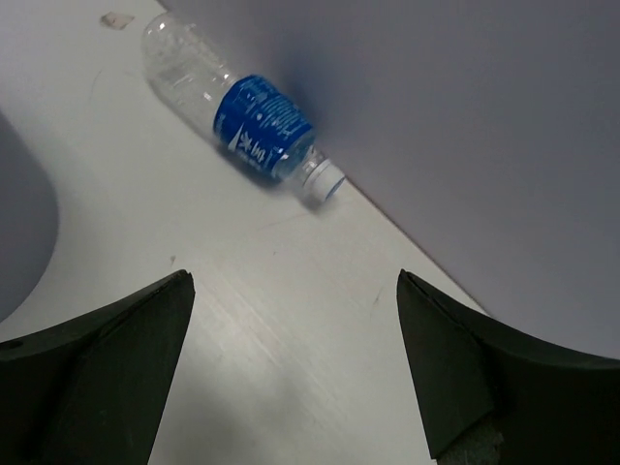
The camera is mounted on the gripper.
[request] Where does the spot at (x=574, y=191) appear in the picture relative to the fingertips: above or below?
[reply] Above.
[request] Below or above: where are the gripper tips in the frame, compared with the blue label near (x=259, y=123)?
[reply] Below.
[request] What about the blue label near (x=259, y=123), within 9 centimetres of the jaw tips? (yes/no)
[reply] No.
